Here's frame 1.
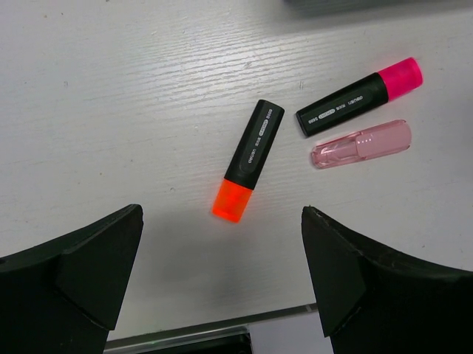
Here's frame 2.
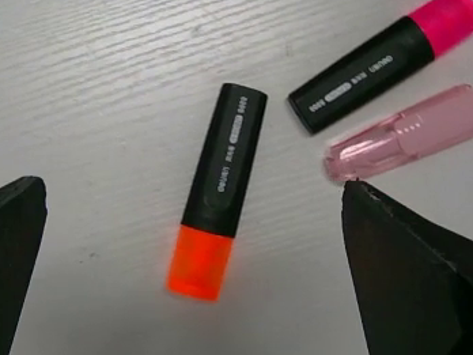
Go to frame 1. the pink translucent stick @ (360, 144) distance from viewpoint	24.5 centimeters
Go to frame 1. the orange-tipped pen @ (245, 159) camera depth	23.9 centimeters
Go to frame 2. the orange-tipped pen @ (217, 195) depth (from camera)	25.7 centimeters
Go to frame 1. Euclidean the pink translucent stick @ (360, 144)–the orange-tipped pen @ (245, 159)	9.9 centimeters
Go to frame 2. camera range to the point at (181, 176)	26.9 centimeters
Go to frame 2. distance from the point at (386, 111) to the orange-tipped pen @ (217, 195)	9.9 centimeters
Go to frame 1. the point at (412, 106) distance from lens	25.3 centimeters
